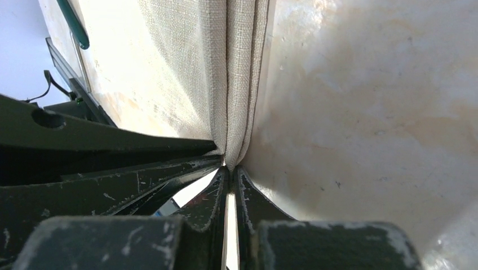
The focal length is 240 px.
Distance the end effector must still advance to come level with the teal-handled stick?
Roughly 22.6 centimeters

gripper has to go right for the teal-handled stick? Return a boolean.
False

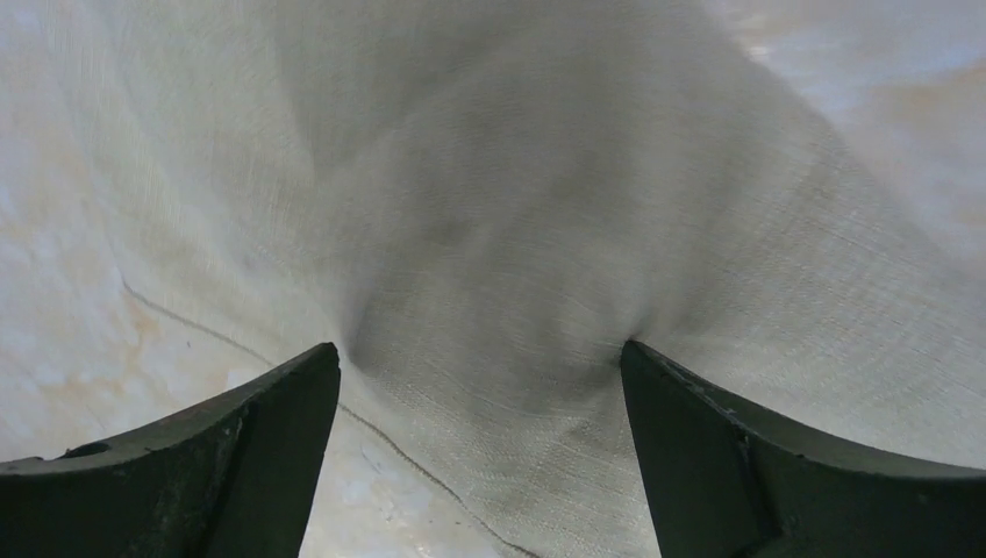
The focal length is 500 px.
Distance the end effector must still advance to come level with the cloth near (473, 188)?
Roughly 3.8 centimeters

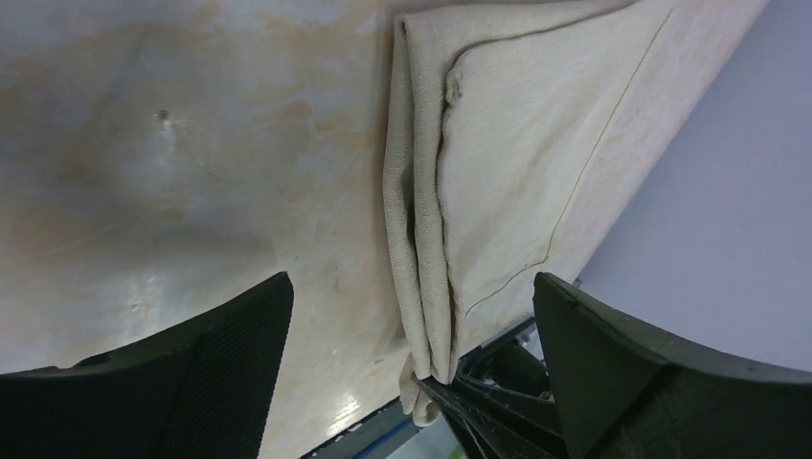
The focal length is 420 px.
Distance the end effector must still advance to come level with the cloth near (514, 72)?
Roughly 9.8 centimeters

